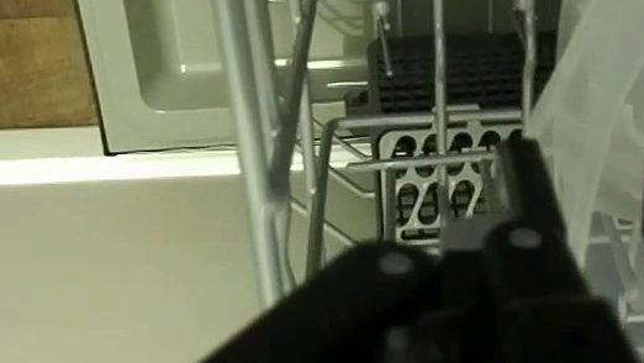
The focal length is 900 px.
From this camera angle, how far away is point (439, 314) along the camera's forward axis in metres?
0.119

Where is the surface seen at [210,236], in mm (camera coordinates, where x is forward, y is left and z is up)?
(784, 91, -45)

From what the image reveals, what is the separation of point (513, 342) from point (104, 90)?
659 millimetres

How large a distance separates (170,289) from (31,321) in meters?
0.100

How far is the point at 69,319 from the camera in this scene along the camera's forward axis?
70.8 cm

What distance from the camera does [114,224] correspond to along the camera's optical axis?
820 mm

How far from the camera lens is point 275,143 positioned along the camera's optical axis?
0.601 ft

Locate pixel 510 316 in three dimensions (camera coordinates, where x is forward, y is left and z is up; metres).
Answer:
(0.103, -0.022, -0.015)

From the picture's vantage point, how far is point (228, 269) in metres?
0.741

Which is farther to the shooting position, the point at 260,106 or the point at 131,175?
the point at 131,175

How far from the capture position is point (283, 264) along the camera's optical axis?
187 mm

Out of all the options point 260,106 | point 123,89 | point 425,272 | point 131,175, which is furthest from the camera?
point 131,175

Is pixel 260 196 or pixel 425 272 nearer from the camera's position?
pixel 425 272

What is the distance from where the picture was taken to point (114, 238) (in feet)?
2.625

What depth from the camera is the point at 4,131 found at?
0.967m

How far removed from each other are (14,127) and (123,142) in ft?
0.862

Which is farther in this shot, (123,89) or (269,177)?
(123,89)

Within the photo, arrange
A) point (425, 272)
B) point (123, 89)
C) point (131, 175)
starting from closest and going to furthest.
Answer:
1. point (425, 272)
2. point (123, 89)
3. point (131, 175)

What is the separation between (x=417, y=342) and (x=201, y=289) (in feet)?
2.020

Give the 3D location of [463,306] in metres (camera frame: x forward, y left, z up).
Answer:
(0.121, -0.019, -0.017)

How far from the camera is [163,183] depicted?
0.873 m

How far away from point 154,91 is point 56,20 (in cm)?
23.0

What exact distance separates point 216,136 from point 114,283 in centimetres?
13.8
